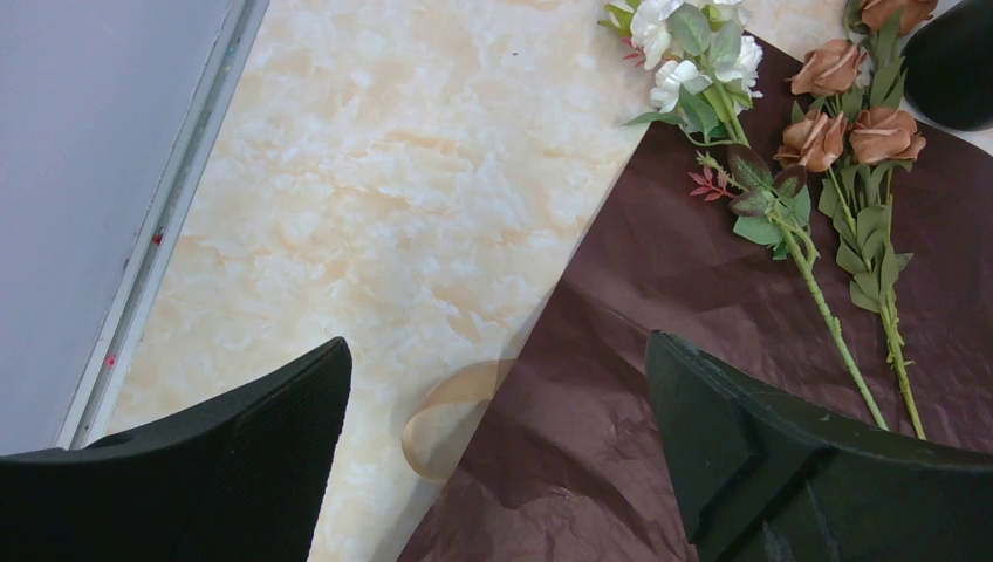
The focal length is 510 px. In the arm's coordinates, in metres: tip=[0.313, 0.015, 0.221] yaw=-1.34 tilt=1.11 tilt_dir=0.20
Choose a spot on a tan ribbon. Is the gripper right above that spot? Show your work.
Tan ribbon: at (470, 386)
Spot straight below the gripper: (486, 379)
Offset right in the picture ≈ -0.012 m
Offset up in the picture ≈ -0.006 m
Picture right, in the arm's axes = (cos(yaw), sin(yaw)) = (cos(-1.34), sin(-1.34)) = (0.229, -0.973)
Picture up, in the arm's axes = (-sin(yaw), cos(yaw)) = (0.973, 0.229)
Move = offset right · picture right + offset up · picture up = -0.012 · (0.229, -0.973) + (-0.006) · (0.973, 0.229) = (-0.009, 0.010) m
New position = tip + move = (0.313, 0.015) + (-0.009, 0.010) = (0.304, 0.025) m
Length of the move = √((-0.009)² + 0.010²) = 0.013 m
Lined up (within 0.02 m)? 0.013 < 0.02, so yes
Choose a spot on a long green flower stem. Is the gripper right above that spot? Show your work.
Long green flower stem: at (794, 233)
Spot straight below the gripper: (486, 379)
Offset right in the picture ≈ 0.214 m
Offset up in the picture ≈ 0.101 m
Picture right, in the arm's axes = (cos(yaw), sin(yaw)) = (cos(-1.34), sin(-1.34)) = (0.229, -0.973)
Picture up, in the arm's axes = (-sin(yaw), cos(yaw)) = (0.973, 0.229)
Move = offset right · picture right + offset up · picture up = 0.214 · (0.229, -0.973) + 0.101 · (0.973, 0.229) = (0.147, -0.185) m
New position = tip + move = (0.313, 0.015) + (0.147, -0.185) = (0.460, -0.170) m
Length of the move = √(0.147² + (-0.185)²) = 0.236 m
Lined up (within 0.02 m)? 0.236 ≥ 0.02, so no
